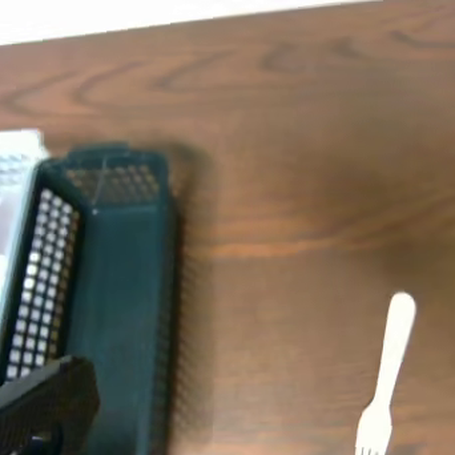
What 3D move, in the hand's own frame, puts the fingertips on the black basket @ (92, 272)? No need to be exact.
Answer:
You'd move 8 in left, 6 in down and 12 in forward.
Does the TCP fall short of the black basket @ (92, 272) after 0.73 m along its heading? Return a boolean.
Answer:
False
